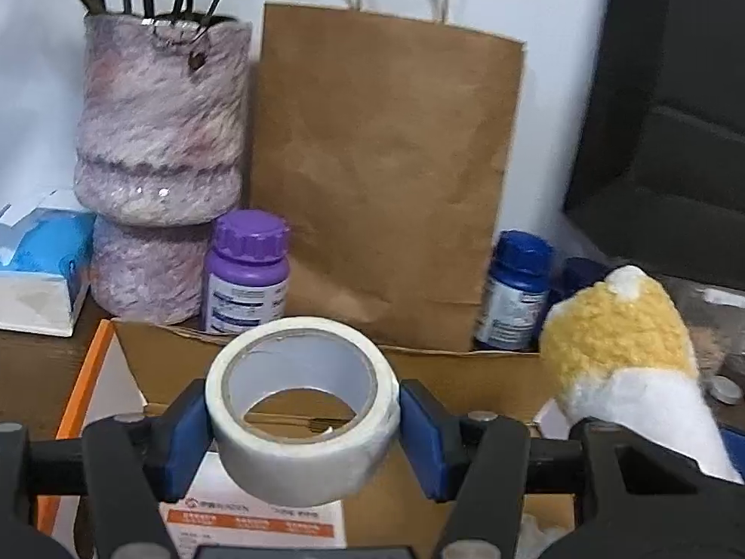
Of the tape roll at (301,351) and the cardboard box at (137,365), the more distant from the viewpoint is the cardboard box.
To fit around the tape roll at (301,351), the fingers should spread 46 mm.
